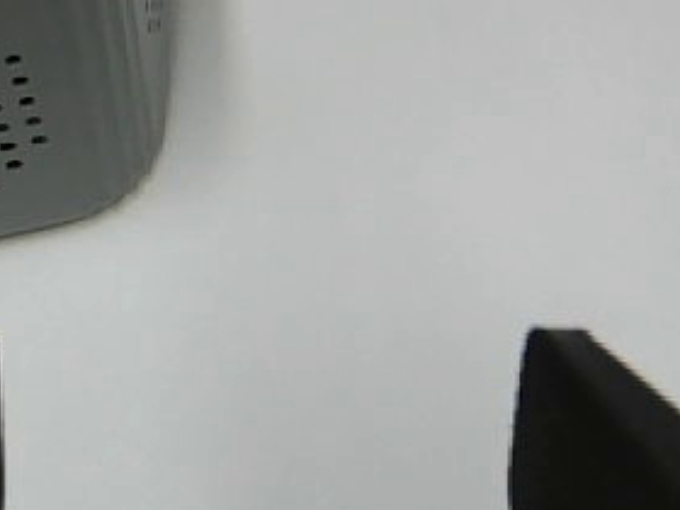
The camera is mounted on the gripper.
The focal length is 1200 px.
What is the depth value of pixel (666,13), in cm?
49.6 centimetres
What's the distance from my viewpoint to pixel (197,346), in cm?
41.2 centimetres
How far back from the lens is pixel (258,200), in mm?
445 millimetres
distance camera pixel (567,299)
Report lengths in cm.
42.3 centimetres
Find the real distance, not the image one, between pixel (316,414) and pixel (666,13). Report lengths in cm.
22.8 centimetres
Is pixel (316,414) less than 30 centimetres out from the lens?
no
